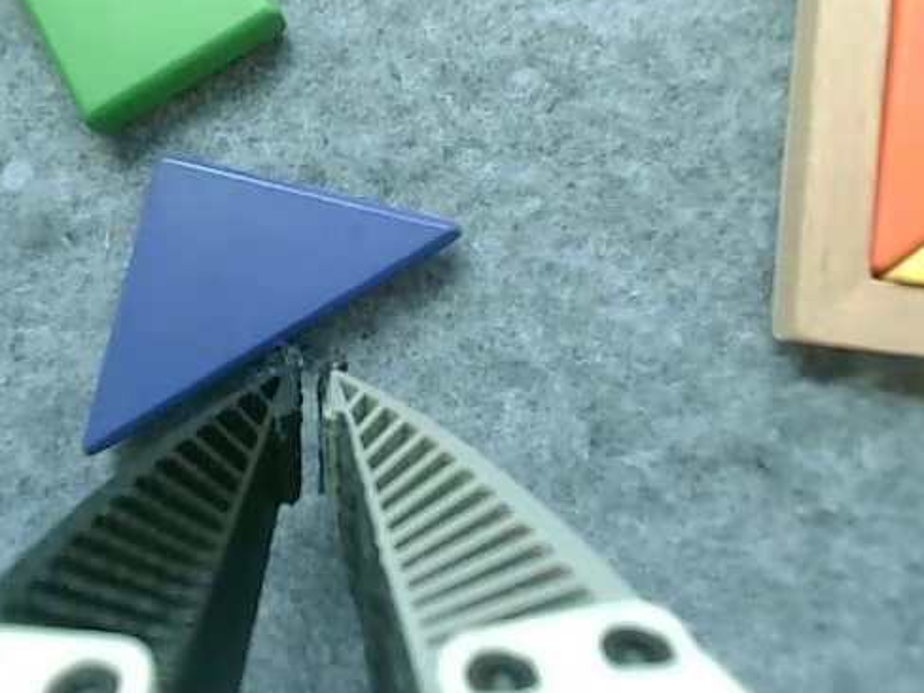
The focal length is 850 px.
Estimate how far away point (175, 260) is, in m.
0.128
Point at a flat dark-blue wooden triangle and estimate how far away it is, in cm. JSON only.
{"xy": [239, 284], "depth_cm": 12.7}
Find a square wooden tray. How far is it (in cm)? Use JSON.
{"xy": [835, 86], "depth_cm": 12.3}
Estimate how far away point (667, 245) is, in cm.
13.1
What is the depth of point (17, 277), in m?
0.140
